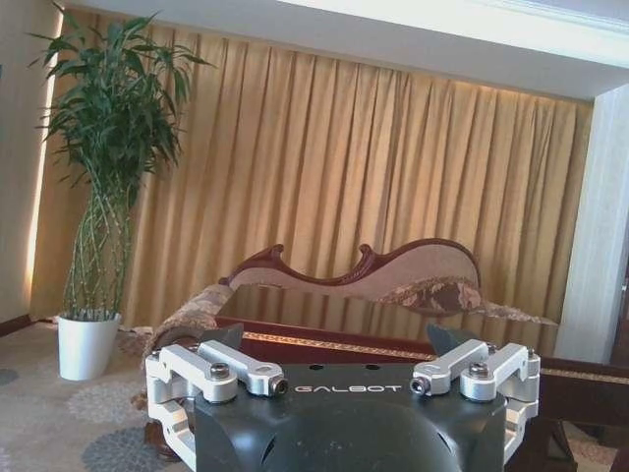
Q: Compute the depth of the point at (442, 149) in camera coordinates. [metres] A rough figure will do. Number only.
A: 3.1
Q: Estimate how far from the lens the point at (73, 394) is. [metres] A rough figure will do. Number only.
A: 2.0
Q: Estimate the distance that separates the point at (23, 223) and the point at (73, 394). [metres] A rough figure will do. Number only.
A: 1.4
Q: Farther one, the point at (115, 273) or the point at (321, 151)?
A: point at (321, 151)
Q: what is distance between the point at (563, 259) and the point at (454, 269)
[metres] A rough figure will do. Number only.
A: 1.3
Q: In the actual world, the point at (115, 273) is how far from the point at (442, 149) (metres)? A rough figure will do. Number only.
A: 2.5
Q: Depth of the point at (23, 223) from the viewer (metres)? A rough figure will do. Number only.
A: 2.7
